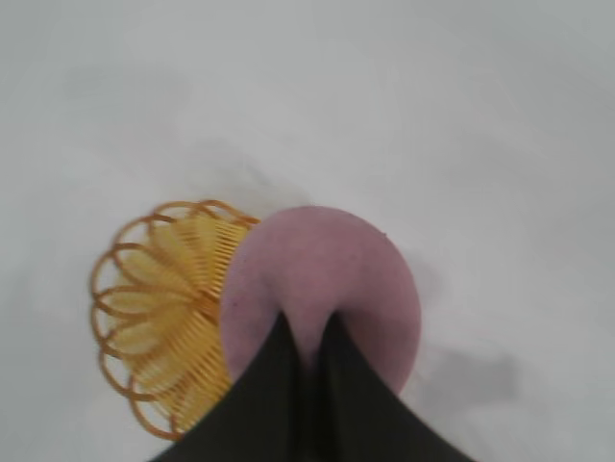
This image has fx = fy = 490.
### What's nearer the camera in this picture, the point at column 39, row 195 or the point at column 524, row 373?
point at column 524, row 373

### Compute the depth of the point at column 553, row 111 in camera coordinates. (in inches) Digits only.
11.6

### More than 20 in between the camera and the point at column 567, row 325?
nope

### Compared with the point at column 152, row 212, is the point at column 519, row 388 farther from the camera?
nope

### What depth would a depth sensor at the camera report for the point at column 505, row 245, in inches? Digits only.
11.1

